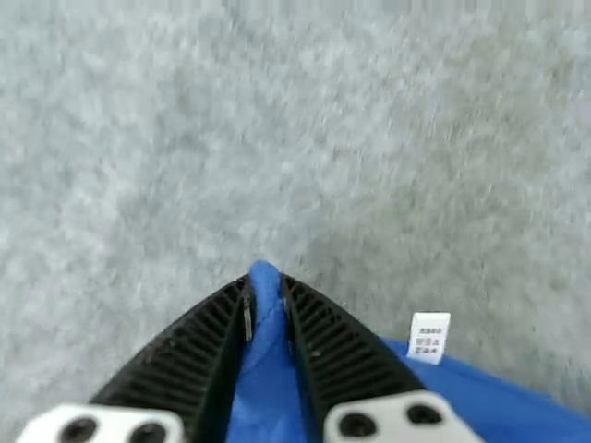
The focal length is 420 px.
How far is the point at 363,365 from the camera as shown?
0.296 feet

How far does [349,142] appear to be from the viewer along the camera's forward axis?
0.571 ft

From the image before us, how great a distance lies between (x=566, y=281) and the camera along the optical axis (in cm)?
18.5

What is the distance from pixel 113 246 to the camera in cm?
16.5

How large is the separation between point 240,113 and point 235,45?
2.7 cm

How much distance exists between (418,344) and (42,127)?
0.173 meters

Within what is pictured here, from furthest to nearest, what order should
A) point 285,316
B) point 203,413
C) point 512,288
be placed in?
point 512,288 > point 285,316 > point 203,413

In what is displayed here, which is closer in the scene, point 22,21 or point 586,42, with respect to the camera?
point 22,21

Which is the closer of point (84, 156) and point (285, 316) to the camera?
point (285, 316)

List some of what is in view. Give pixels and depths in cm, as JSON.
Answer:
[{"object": "small white tag", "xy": [428, 333], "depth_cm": 17.5}, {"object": "blue shirt", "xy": [269, 368], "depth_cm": 12.4}]

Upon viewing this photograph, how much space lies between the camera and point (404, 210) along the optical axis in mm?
177

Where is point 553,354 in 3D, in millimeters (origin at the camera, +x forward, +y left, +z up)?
(185, -119, -61)

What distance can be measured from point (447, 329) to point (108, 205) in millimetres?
149

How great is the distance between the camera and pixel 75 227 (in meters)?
0.164

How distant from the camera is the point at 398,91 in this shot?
17.6 cm

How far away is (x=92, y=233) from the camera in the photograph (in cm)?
16.5

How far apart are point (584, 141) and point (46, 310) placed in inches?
9.23

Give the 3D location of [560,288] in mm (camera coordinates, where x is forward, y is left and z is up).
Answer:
(185, -121, -32)
